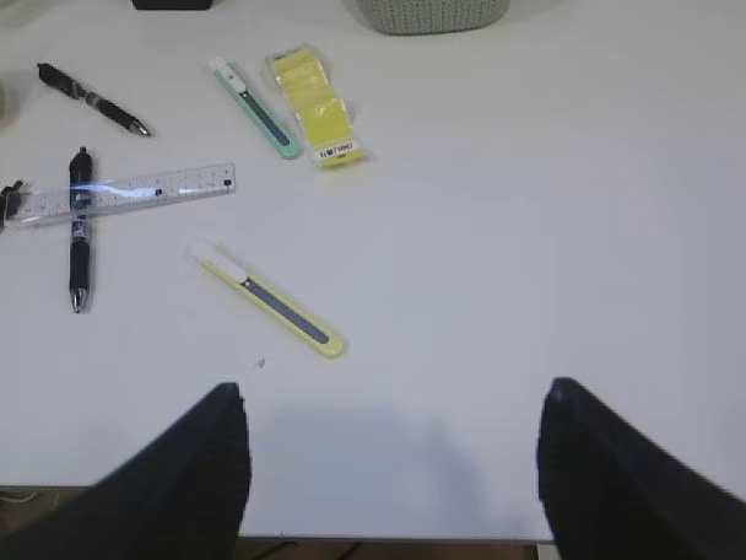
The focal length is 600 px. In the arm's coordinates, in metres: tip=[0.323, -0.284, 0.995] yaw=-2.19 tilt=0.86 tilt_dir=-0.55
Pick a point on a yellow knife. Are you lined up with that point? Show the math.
Yellow knife: at (266, 300)
Going straight down, the gripper lands at: (420, 494)
Gap right in the image ≈ -0.094 m
Gap up in the image ≈ 0.120 m
Image right, in the arm's axes = (cos(yaw), sin(yaw)) = (cos(-2.19), sin(-2.19)) = (-0.580, -0.814)
Image up, in the arm's axes = (-sin(yaw), cos(yaw)) = (0.814, -0.580)
Move = gap right × image right + gap up × image up = -0.094 × (-0.580, -0.814) + 0.120 × (0.814, -0.580) = (0.152, 0.007) m
Target = tip + move = (0.323, -0.284) + (0.152, 0.007) = (0.475, -0.277) m
Length of the move = √(0.152² + 0.007²) = 0.152 m
Lined up (within 0.02 m)? 0.152 ≥ 0.02, so no
